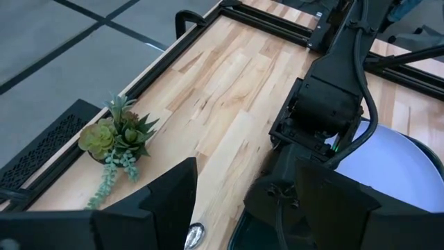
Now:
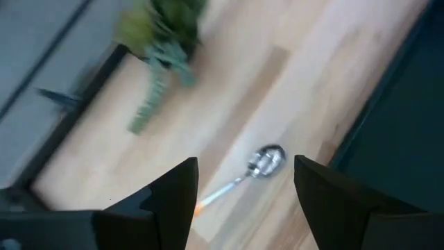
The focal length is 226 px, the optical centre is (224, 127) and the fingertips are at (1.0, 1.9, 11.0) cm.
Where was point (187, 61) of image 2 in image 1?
[134, 163]
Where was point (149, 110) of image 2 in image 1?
[97, 199]
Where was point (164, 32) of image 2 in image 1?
[122, 146]
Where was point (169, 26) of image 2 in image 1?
[126, 142]
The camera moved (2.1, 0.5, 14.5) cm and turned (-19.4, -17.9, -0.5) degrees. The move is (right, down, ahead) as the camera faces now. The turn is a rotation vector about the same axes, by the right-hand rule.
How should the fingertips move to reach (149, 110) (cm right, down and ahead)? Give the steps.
Match in image 1: (97, 199)
Lens distortion: small
With the camera's turn undone = (97, 199) rotated by (19.4, 17.9, 0.5) degrees = (182, 116)
Parallax in x = 182 − 149 = 33 px
Pixels from centre = 182 − 224 = -42 px
Depth = (focal length × move right − pixels from centre × move ahead) / parallax = (226 × 2.1 − (-42) × 14.5) / 33 = (474.6 − (-609)) / 33 = 1083.6 / 33 = 32.8 cm
Right of the camera = (x − centre x) × depth / focal length = (149 − 224) × 32.8 / 226 = -10.9 cm
Down from the camera = (y − centre y) × depth / focal length = (110 − 127) × 32.8 / 226 = -2.5 cm
From the fingertips = (right, down, depth) − fingertips = (-10.9, -2.5, 32.8) − (1.0, 1.9, 11.0) = (-11.9, -4.4, 21.8) cm
Between the fingers? no
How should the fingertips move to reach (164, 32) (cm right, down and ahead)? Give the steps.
Match in image 1: (122, 146)
Lens distortion: small
With the camera's turn undone = (122, 146) rotated by (19.4, 17.9, 0.5) degrees = (198, 69)
Parallax in y = 69 − 32 = 37 px
Pixels from centre = 69 − 127 = -58 px
Depth = (focal length × move down − pixels from centre × move ahead) / parallax = (226 × 0.5 − (-58) × 14.5) / 37 = (113 − (-841)) / 37 = 954 / 37 = 25.8 cm
Right of the camera = (x − centre x) × depth / focal length = (164 − 224) × 25.8 / 226 = -6.8 cm
Down from the camera = (y − centre y) × depth / focal length = (32 − 127) × 25.8 / 226 = -10.8 cm
From the fingertips = (right, down, depth) − fingertips = (-6.8, -10.8, 25.8) − (1.0, 1.9, 11.0) = (-7.8, -12.7, 14.8) cm
Between the fingers? no
